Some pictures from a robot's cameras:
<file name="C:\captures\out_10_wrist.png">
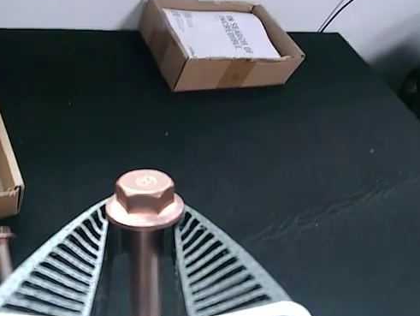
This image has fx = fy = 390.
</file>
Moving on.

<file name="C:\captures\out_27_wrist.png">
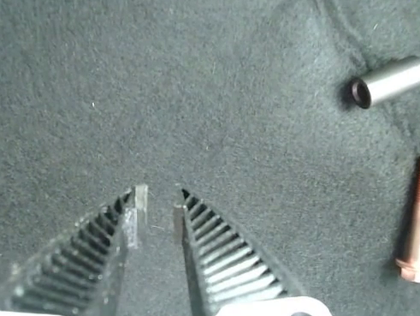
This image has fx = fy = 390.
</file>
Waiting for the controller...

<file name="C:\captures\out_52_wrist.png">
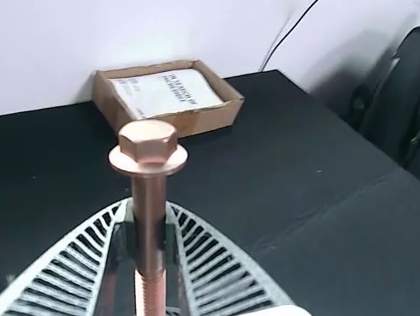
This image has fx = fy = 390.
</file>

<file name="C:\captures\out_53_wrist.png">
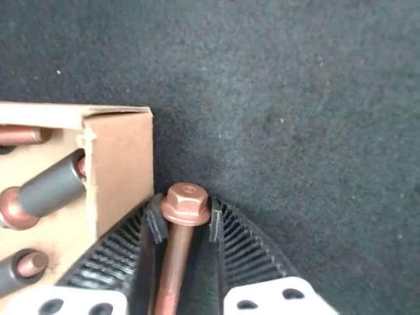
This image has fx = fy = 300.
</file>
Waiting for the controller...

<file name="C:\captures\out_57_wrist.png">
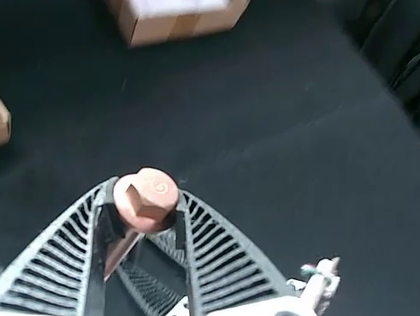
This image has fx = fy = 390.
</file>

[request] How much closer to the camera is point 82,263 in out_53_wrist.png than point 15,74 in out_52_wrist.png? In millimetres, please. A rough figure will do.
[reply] 376 millimetres
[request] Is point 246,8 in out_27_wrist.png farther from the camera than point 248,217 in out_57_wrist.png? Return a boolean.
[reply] false
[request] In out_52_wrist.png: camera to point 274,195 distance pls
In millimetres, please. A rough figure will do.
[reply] 545 millimetres
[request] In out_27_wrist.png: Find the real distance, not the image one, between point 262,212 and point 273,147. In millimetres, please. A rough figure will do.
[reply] 36 millimetres
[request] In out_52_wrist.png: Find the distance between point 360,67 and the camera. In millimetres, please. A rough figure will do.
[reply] 994 millimetres
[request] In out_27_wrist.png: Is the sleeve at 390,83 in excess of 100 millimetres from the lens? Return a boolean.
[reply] true
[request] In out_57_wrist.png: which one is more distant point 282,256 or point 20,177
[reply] point 282,256
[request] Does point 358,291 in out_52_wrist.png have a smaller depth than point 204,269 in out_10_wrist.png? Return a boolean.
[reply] false
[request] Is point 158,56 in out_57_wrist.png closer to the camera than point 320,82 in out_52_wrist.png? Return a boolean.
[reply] true
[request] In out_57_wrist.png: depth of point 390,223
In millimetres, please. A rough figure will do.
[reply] 584 millimetres
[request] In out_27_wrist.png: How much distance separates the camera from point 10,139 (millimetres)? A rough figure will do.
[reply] 183 millimetres
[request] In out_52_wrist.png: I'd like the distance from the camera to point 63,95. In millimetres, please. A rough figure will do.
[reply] 524 millimetres
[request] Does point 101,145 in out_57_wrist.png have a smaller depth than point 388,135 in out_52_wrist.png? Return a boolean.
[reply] true
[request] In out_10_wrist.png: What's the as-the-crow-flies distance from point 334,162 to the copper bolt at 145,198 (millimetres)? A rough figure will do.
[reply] 459 millimetres
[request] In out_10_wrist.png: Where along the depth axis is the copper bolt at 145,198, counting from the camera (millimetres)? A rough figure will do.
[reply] 110 millimetres
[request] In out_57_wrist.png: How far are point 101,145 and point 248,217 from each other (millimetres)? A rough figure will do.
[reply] 197 millimetres
